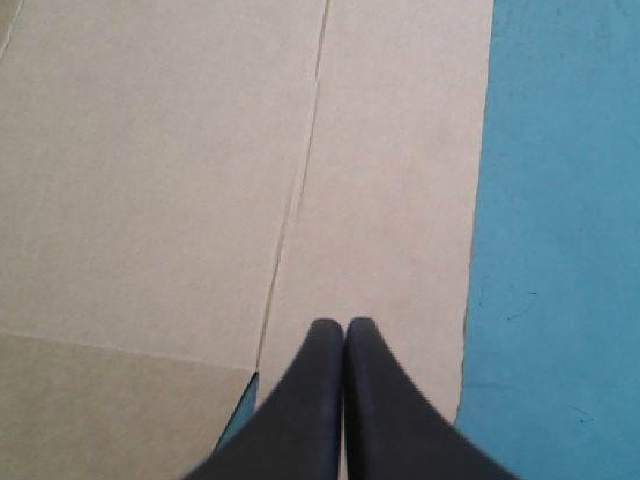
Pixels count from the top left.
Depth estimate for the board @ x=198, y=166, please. 12.5 inches
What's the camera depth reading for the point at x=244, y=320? 11.5 inches
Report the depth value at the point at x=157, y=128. 12.7 inches
